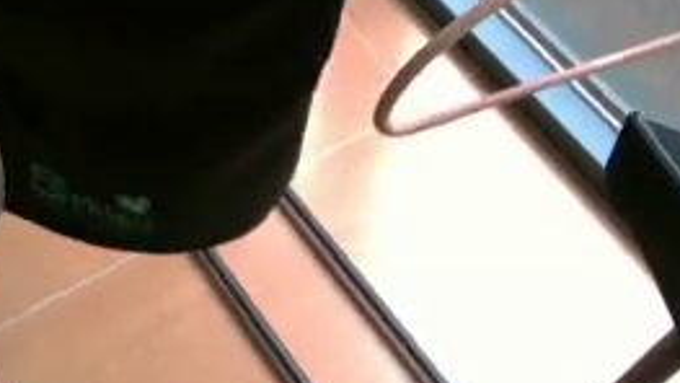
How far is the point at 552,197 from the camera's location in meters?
1.429

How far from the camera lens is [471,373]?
127.1cm

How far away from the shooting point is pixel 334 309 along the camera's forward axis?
1.307 m

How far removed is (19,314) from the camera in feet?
4.109

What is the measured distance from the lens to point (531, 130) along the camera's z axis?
1496 millimetres

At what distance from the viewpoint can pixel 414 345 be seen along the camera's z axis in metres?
1.277

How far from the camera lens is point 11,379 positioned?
1.203 metres

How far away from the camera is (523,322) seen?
1319 millimetres

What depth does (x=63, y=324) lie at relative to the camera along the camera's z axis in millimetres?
1253
